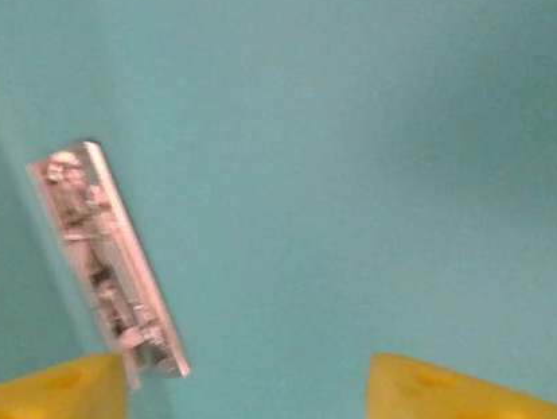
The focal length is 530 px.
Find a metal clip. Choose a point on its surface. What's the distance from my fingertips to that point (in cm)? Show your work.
Where the fingertips would meet: at (248, 378), depth ≈ 9.3 cm
Metal clip: at (74, 181), depth ≈ 19.9 cm
Ahead = object depth - fingertip depth = 19.9 - 9.3 = 10.6 cm
Right of the fingertips ≈ -6.5 cm
Down from the fingertips ≈ -3.5 cm
Total distance = √(ahead² + right² + down²) = √(10.6² + (-6.5)² + (-3.5)²) = 12.9 cm
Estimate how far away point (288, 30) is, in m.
0.13
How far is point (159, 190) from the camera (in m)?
0.18
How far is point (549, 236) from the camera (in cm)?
11.4
